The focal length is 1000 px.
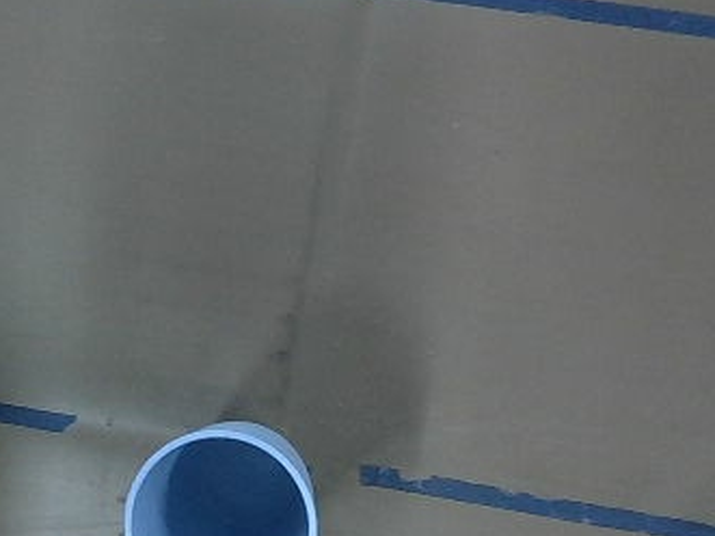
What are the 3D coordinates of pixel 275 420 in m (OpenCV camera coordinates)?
(-0.041, 0.076, 0.492)

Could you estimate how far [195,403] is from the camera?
49.2 centimetres

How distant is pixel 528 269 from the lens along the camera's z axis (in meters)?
0.492

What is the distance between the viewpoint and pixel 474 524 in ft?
1.610

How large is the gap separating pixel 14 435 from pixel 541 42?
1.061 ft

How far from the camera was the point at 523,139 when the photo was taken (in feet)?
1.617

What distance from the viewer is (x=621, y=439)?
19.35 inches

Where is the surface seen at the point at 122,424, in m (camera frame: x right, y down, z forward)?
(-0.119, 0.079, 0.492)

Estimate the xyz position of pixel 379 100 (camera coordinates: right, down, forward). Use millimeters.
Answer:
(10, -80, 493)

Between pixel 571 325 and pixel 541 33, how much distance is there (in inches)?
5.46

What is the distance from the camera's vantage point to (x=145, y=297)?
49.2cm

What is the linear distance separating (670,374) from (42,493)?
0.316m

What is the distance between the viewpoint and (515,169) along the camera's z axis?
49.3cm

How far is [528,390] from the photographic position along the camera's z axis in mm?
492

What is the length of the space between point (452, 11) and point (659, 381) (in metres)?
0.202

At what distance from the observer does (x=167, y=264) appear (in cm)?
49.2

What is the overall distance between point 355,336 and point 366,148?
0.300ft

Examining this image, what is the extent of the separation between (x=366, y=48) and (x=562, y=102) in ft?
0.317
